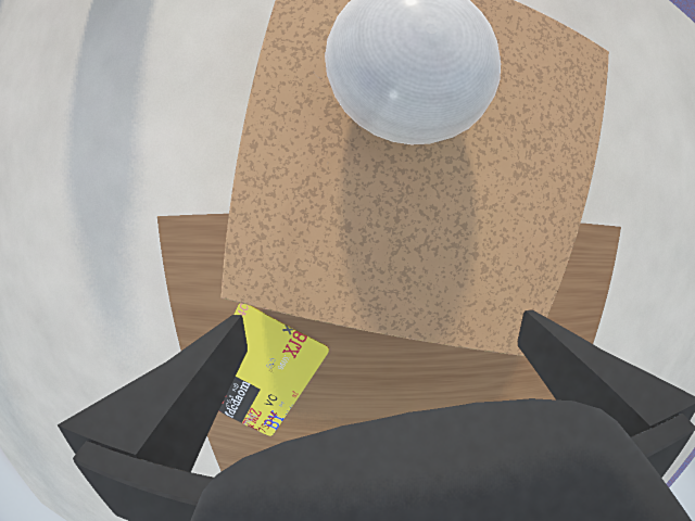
gripper line-up move for the card	2.3 in to the left / 2.4 in down
jaw alignment to the box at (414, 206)	0.3 in to the right / 1.5 in up
the spot at (111, 377) left-right offset from the gripper axis	7.6 in to the left
